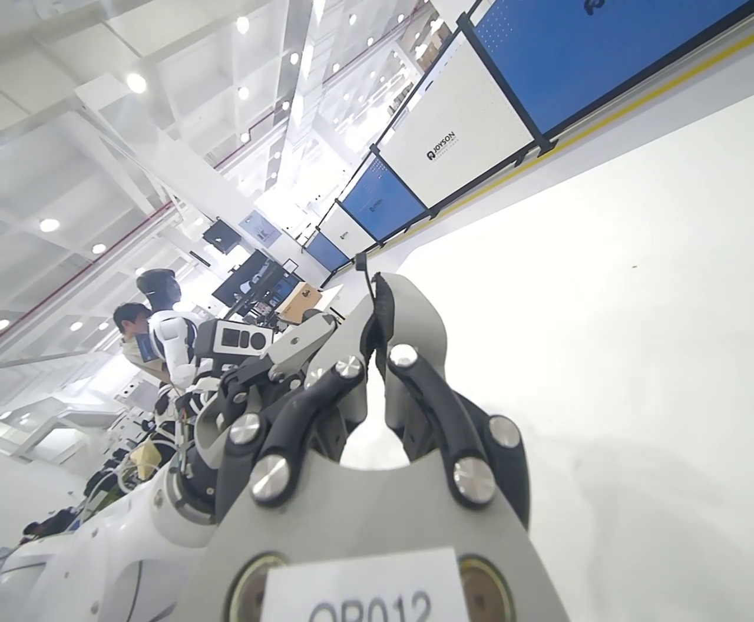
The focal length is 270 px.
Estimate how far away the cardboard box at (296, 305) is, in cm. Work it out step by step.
Physical size: about 26.7 cm
Opposite edges: (284, 320), (313, 287)
Apparent size = sqrt((313 - 284)^2 + (320 - 287)^2) = 44 px
Distance = focal length * physical size / apparent size = 270 * 26.7 / 44 = 163.8 cm
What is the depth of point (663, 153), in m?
0.295
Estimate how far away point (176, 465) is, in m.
0.184
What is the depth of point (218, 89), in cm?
362.1
